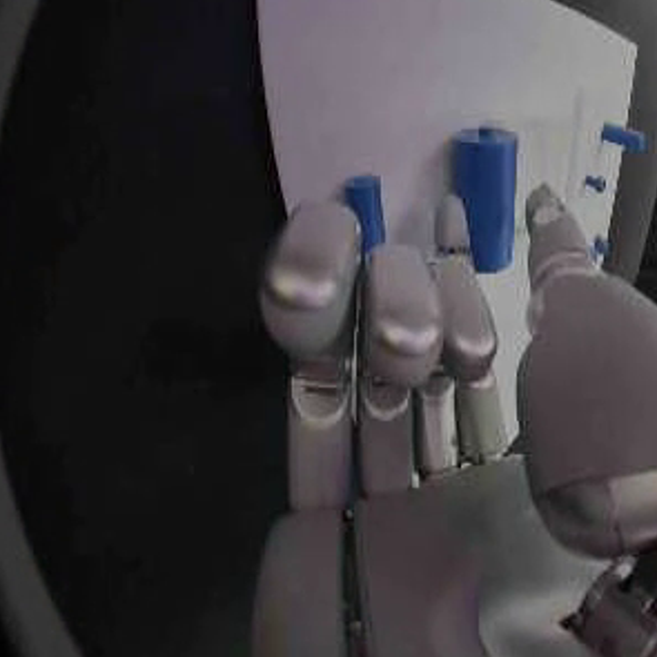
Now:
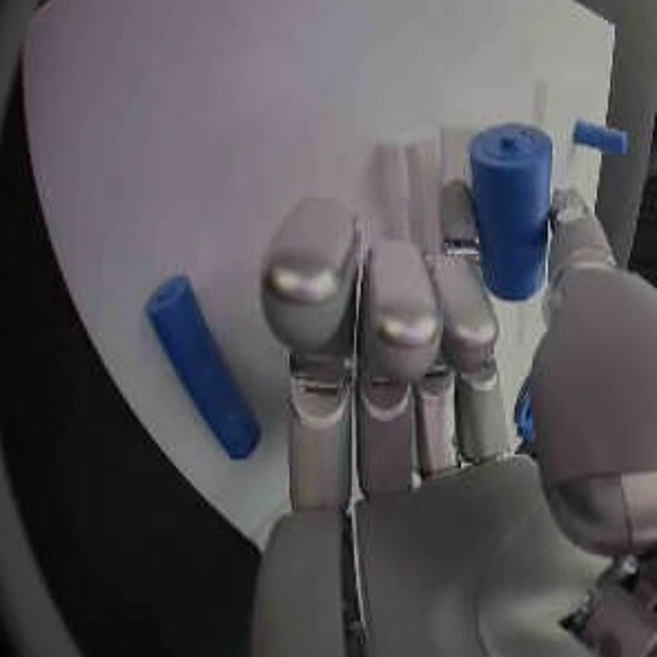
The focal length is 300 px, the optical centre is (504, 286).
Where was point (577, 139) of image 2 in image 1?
[603, 138]
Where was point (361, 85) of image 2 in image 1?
[472, 77]
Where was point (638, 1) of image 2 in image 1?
[655, 18]
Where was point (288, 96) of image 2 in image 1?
[431, 75]
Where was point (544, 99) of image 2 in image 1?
[582, 104]
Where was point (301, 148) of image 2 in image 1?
[435, 111]
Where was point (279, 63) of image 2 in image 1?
[428, 52]
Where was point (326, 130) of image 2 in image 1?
[450, 102]
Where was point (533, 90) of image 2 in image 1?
[573, 93]
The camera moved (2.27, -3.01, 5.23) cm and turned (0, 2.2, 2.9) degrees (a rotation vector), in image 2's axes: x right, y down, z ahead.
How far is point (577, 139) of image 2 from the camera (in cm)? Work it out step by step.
Same point in image 1: (603, 138)
Lens distortion: too large to triangulate
Depth by eye ≈ 21.3 cm
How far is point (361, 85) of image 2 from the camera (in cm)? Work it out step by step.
Same point in image 1: (472, 77)
Lens distortion: too large to triangulate
Depth by eye ≈ 8.7 cm
